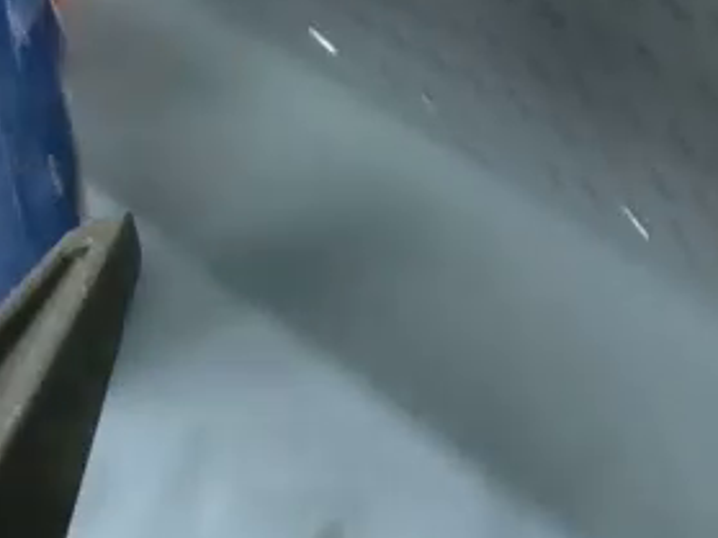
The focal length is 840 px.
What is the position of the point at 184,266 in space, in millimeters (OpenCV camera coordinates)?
(-75, -1, 368)

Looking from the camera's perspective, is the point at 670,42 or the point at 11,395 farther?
the point at 670,42

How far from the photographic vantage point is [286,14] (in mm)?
463

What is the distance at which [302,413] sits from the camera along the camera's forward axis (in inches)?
12.83

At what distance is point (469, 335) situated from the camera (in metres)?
0.361

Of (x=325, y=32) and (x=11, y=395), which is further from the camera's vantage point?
(x=325, y=32)

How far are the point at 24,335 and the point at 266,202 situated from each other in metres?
0.304

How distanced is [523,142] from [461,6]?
0.235 feet

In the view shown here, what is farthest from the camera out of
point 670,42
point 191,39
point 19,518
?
point 191,39

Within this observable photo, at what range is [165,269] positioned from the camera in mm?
366

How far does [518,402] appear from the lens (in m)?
0.339

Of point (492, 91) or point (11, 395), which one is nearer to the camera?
point (11, 395)

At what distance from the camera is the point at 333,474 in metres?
0.309

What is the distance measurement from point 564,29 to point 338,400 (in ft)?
0.617

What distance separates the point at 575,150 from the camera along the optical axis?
39.2 centimetres

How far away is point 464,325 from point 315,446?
89 millimetres

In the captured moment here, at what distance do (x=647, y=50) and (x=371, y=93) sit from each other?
0.534 ft

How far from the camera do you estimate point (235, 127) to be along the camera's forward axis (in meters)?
0.434

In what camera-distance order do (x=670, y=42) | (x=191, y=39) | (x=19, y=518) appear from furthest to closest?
1. (x=191, y=39)
2. (x=670, y=42)
3. (x=19, y=518)

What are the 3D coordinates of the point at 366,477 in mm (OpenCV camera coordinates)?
(3, 77, 310)

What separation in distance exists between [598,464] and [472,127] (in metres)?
0.183

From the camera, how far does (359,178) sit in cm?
41.9

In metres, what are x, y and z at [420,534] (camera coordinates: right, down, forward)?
(0.022, 0.094, 0.297)
